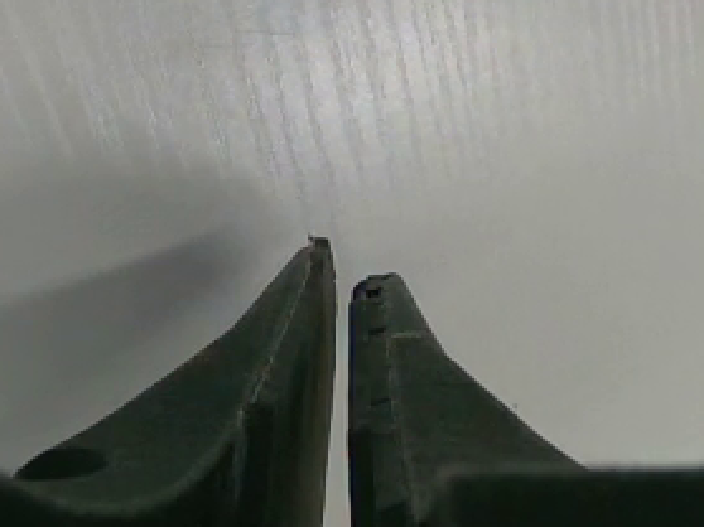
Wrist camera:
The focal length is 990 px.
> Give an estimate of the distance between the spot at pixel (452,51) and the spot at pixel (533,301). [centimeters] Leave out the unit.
5.5
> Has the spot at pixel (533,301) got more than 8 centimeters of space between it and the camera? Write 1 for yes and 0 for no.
1
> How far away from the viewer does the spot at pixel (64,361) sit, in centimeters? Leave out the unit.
16.2
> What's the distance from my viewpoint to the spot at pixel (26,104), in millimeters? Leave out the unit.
146
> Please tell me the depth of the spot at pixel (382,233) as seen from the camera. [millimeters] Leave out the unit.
178
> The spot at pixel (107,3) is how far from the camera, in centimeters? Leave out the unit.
14.6
